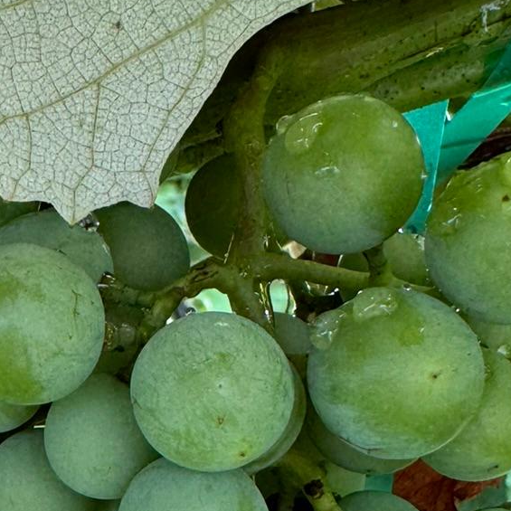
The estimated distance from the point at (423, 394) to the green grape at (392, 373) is 3 mm.
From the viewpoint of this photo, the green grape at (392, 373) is 217 mm away.
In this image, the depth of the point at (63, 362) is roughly 220 mm.
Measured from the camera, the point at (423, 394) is 217 mm away.
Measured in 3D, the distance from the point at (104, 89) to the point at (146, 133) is 6 mm.
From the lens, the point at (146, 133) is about 230 mm away.
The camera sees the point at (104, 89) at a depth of 230 mm.
